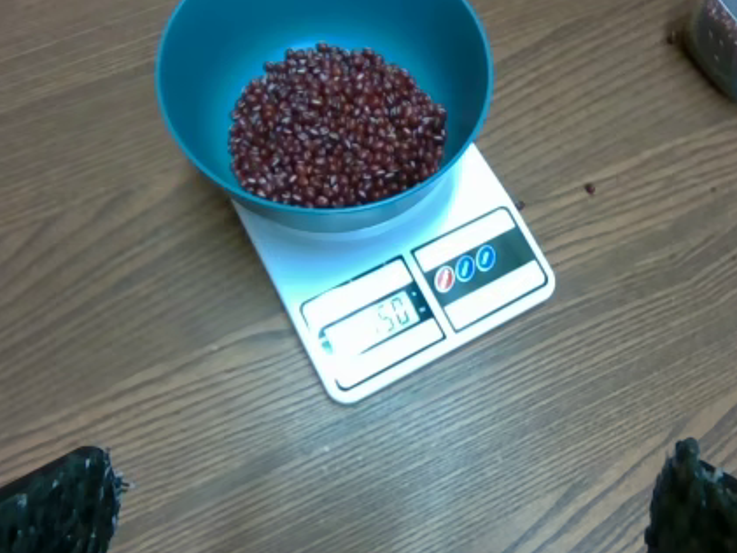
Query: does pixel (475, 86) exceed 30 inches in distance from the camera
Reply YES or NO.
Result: NO.
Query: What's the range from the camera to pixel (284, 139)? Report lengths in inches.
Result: About 12.8 inches.
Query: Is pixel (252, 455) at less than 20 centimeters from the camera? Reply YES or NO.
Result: NO.
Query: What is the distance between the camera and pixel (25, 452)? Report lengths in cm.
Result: About 31.7 centimeters.
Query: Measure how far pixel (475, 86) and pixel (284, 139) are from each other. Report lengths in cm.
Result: About 10.9 centimeters.
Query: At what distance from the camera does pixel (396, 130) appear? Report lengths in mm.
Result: About 328 millimeters.
